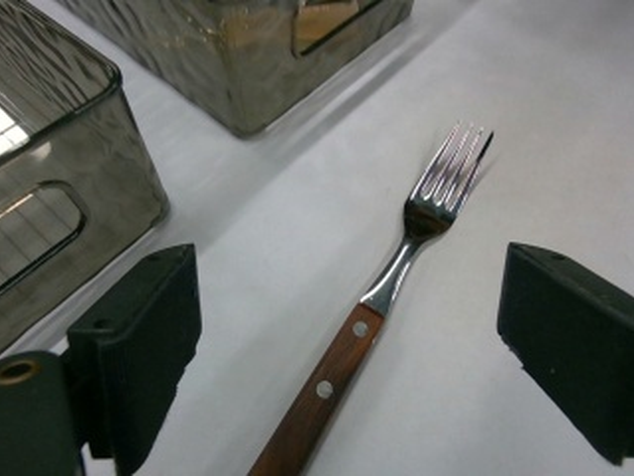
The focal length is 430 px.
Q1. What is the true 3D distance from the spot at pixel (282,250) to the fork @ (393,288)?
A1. Roughly 2.0 inches.

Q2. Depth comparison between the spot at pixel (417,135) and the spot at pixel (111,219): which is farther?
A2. The spot at pixel (417,135).

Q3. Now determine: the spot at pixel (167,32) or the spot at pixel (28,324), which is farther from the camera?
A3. The spot at pixel (167,32).

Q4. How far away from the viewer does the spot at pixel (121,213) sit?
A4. Roughly 6.7 inches.

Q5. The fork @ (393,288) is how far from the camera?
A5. Roughly 7.2 inches.

